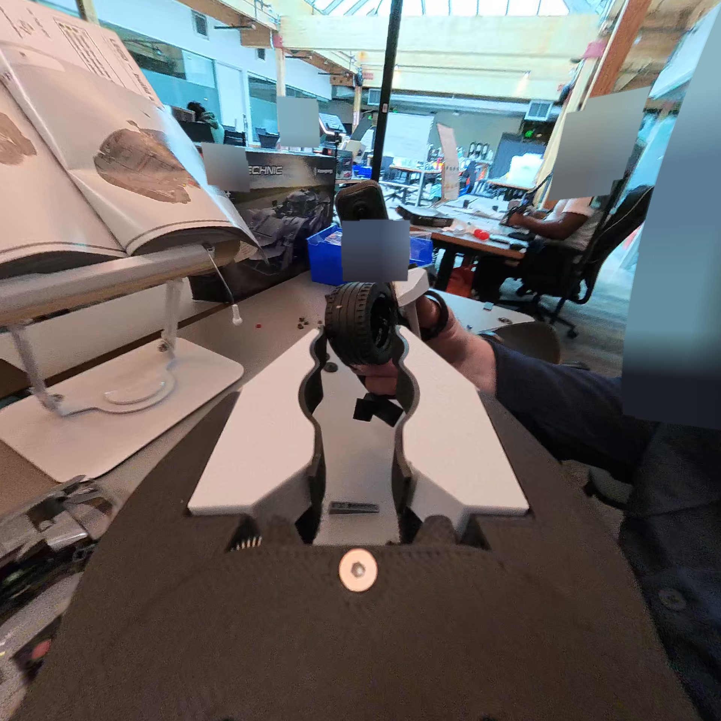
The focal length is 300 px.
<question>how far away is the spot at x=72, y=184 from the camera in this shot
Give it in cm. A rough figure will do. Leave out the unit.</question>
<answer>27</answer>
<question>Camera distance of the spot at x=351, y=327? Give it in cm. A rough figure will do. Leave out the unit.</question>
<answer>14</answer>
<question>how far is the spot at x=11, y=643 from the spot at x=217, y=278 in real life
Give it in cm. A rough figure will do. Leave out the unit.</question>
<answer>54</answer>
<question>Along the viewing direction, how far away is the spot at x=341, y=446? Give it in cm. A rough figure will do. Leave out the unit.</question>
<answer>36</answer>
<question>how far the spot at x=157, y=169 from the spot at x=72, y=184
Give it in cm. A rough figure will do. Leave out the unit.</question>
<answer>7</answer>
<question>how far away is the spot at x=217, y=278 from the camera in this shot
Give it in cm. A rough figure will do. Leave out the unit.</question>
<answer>58</answer>
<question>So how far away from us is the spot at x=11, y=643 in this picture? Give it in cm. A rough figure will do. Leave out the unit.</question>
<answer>15</answer>
